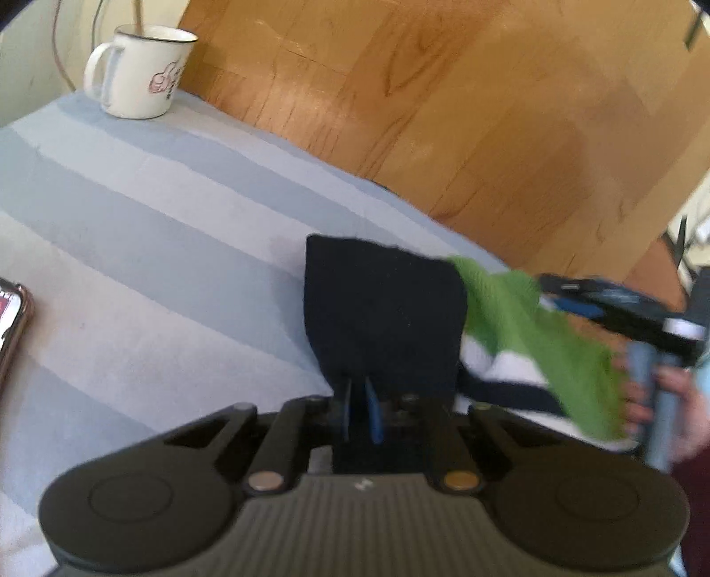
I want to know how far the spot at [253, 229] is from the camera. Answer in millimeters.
approx. 211 millimetres

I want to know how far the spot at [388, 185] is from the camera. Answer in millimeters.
approx. 401 millimetres

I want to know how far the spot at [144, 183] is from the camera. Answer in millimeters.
approx. 178 millimetres

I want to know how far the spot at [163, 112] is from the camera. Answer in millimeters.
approx. 230 millimetres

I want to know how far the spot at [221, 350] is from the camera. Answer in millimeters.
approx. 148 millimetres

